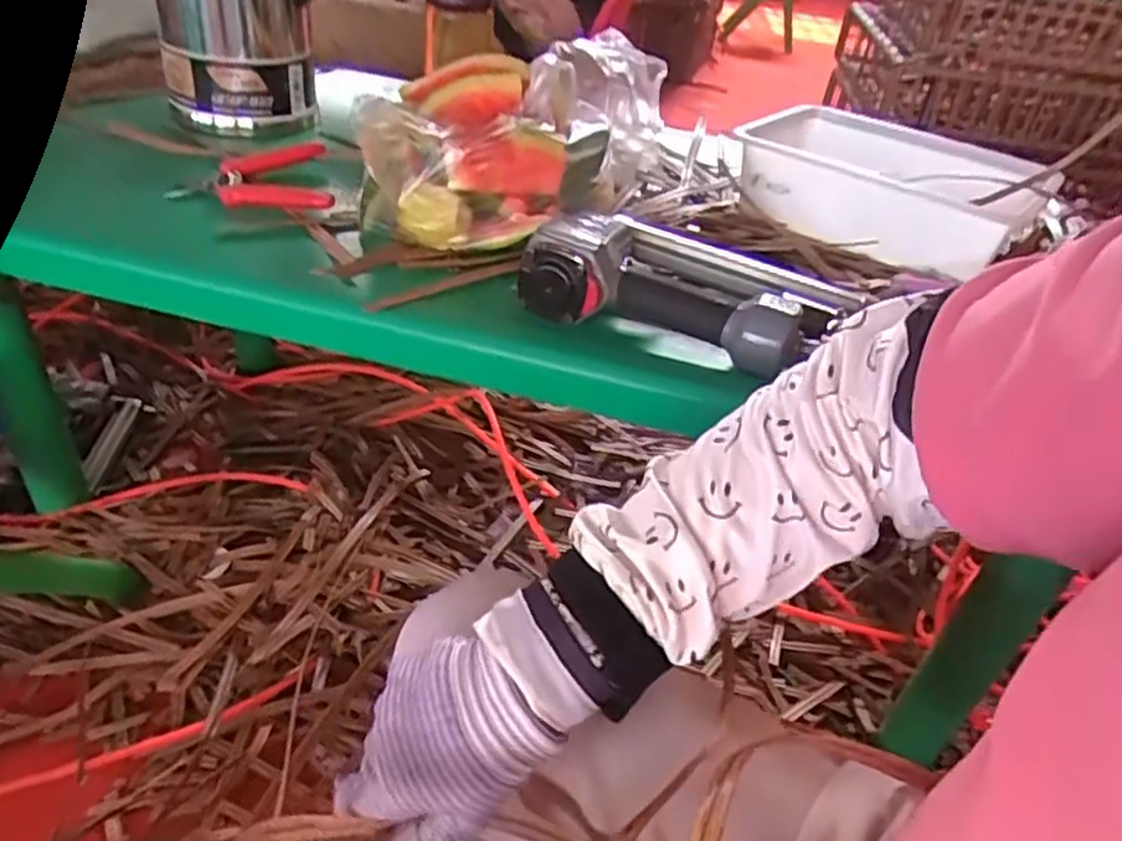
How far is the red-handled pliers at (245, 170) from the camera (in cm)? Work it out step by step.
Opposite edges: (166, 198), (330, 192)
Actual size parallel to the image plane ≈ 15.2 cm
Apparent size = √((330 - 166)² + (198 - 192)²) = 164 px
Focal length ≈ 770 px
Depth = focal length × actual size / apparent size = 770 × 15.2 / 164 = 71.4 cm
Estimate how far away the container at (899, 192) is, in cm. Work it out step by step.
Opposite edges: (732, 132), (1039, 215)
Actual size parallel to the image plane ≈ 31.9 cm
Apparent size = √((1039 - 732)² + (215 - 132)²) = 318 px
Depth = focal length × actual size / apparent size = 770 × 31.9 / 318 = 77.2 cm
